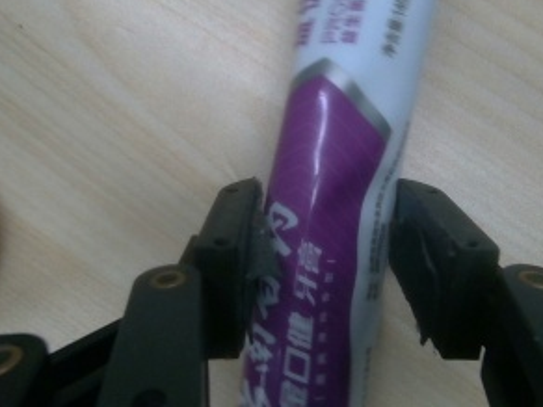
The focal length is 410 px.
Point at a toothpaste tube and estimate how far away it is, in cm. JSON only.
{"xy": [367, 2], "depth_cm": 8.0}
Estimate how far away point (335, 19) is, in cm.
8.2
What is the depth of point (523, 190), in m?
0.118
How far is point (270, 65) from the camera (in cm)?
12.3
